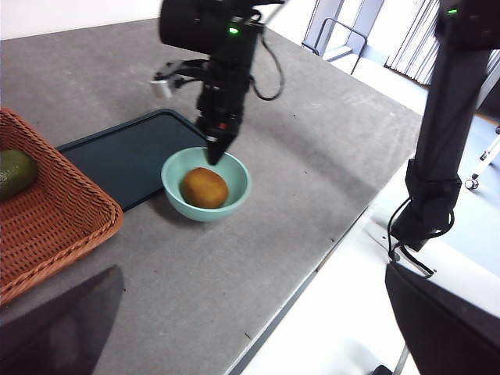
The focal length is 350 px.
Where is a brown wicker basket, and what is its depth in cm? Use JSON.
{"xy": [55, 222], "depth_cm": 46.0}
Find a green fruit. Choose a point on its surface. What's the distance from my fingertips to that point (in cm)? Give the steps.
Where the fingertips would meet: at (258, 273), depth: about 12.3 cm
Green fruit: at (18, 167), depth: about 45.0 cm
Forward = object depth - fingertip depth = 45.0 - 12.3 = 32.7 cm
Right of the fingertips: about -30.0 cm
Down from the fingertips: about -5.6 cm
Straight-line distance = sqrt(forward^2 + right^2 + down^2) = sqrt(32.7^2 + (-30.0)^2 + (-5.6)^2) = 44.7 cm
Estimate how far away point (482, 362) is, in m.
0.08
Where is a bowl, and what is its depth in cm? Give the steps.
Location: (188, 159)
Edge pixels: (167, 195), (247, 170)
Apparent size = sqrt((247 - 167)^2 + (195 - 170)^2) = 84 px
True size: about 12.8 cm
Distance from the camera = focal length * true size / apparent size = 350 * 12.8 / 84 = 53.3 cm
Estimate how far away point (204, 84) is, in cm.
45.4
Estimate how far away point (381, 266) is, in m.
0.56
